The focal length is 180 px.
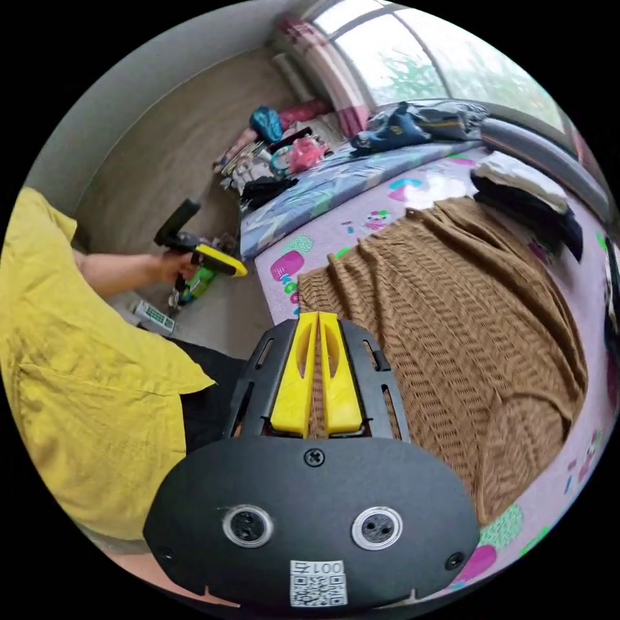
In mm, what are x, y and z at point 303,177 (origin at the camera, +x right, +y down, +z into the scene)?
(-64, -1027, 1127)

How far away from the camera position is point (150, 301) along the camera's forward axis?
2.909m

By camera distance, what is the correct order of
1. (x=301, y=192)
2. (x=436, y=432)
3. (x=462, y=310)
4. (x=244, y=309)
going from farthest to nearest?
(x=244, y=309) → (x=301, y=192) → (x=462, y=310) → (x=436, y=432)

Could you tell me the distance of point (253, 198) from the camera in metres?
1.042

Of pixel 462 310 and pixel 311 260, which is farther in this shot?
pixel 311 260

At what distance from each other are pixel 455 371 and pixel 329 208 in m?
0.767

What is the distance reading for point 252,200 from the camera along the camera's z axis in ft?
3.438

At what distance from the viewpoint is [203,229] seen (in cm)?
257.9

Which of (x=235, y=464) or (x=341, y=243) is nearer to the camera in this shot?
(x=235, y=464)

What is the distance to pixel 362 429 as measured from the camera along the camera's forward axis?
6.0cm

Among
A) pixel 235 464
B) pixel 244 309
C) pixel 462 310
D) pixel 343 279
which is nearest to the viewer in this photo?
pixel 235 464

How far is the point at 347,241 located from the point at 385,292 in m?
0.261

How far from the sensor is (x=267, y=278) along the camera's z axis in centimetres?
65.1

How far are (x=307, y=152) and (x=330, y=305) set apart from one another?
4.980ft

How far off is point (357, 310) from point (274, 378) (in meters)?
0.345

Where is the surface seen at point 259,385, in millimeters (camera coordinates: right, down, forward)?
(-22, 29, 72)

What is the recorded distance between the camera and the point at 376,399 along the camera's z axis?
0.066 m

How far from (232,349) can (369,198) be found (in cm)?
167.3

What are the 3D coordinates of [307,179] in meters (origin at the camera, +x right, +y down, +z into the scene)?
(-0.032, -0.930, 1.042)

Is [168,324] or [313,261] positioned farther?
[168,324]

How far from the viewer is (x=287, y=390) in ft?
0.235

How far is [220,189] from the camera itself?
2275 mm

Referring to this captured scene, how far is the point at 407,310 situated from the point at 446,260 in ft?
0.571
